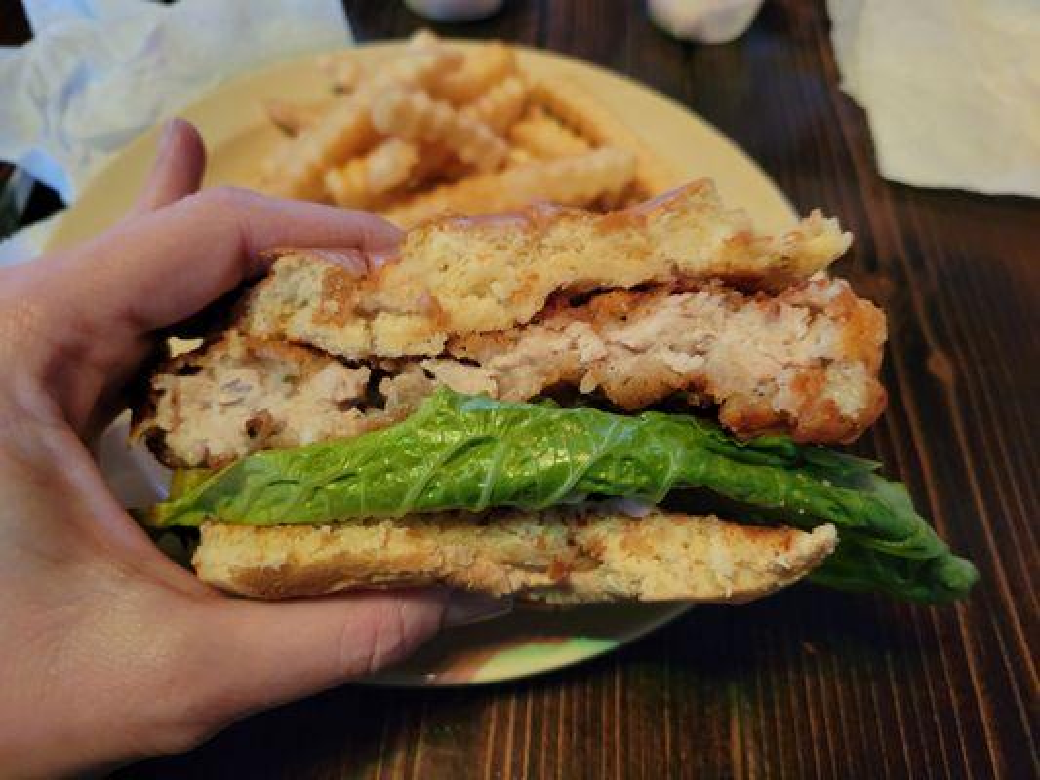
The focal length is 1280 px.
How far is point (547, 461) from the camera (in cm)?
24.3
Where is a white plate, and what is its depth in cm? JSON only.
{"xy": [239, 166], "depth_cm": 37.9}
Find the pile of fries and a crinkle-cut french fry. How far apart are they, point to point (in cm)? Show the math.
Pile of fries: at (453, 137), depth ≈ 35.8 cm
Crinkle-cut french fry: at (525, 186), depth ≈ 35.2 cm
Gap across the image ≈ 2.5 cm
Depth gap = 35.8 − 35.2 = 0.6 cm
Straight-line distance = √(gap across the image² + depth gap²) = √(2.5² + 0.6²) = 2.6 cm
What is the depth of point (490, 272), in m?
0.251
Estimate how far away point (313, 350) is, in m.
0.258
